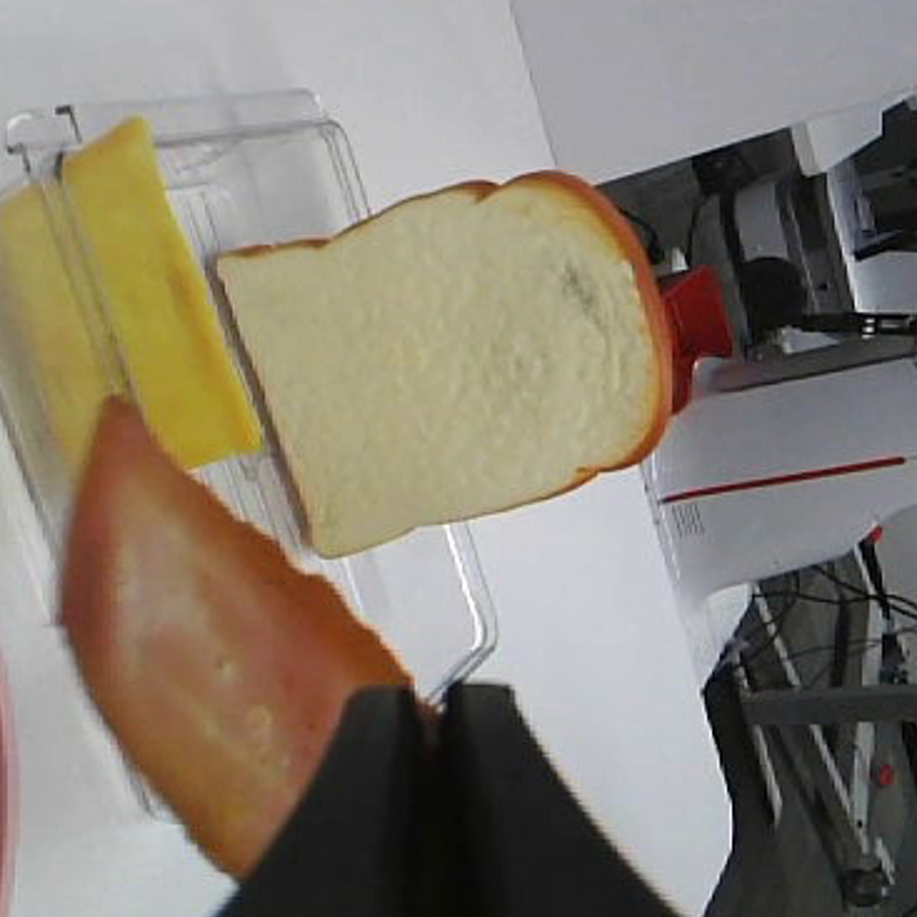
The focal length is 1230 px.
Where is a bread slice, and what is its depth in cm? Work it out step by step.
Location: (463, 356)
Opposite edges: (413, 198), (505, 509)
Span in the image = √((505 - 413)² + (509 - 198)²) = 324 px
True span ≈ 10.0 cm
Distance = focal length × true span / span in the image = 1230 × 10.0 / 324 = 38.0 cm
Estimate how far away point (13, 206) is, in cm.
30.9
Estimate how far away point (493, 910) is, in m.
0.08
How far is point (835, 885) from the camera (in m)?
3.23
